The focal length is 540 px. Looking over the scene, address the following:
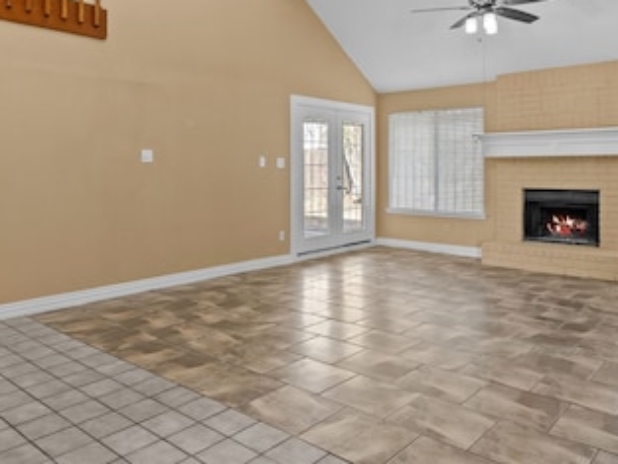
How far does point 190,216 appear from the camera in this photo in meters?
5.70

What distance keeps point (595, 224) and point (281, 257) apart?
3816 millimetres

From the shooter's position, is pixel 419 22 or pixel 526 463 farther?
pixel 419 22

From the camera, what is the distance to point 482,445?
257 centimetres

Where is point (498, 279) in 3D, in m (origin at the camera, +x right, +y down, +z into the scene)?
(2.06, 0.48, 6.15)

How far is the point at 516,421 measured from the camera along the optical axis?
281cm

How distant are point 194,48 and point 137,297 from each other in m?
2.66

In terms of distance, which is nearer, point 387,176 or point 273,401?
point 273,401

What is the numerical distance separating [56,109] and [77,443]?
307cm

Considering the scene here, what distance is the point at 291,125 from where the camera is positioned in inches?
270

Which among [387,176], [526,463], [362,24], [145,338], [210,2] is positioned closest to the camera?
[526,463]

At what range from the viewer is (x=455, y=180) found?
7.83 metres

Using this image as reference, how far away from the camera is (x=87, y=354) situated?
11.8 ft

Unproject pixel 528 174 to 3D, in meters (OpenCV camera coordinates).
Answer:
(2.76, -0.77, 7.00)

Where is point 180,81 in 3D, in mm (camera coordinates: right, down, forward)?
(-1362, -1592, 5450)

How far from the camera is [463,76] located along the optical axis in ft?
24.4

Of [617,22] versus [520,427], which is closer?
[520,427]

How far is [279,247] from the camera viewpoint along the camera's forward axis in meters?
6.88

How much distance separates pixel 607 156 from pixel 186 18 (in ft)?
16.5

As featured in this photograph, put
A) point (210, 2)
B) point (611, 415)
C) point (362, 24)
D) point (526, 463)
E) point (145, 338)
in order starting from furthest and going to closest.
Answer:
1. point (362, 24)
2. point (210, 2)
3. point (145, 338)
4. point (611, 415)
5. point (526, 463)

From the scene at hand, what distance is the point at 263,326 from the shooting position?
4.27m

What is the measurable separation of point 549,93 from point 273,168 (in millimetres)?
3547

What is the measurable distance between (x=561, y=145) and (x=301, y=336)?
4329 millimetres
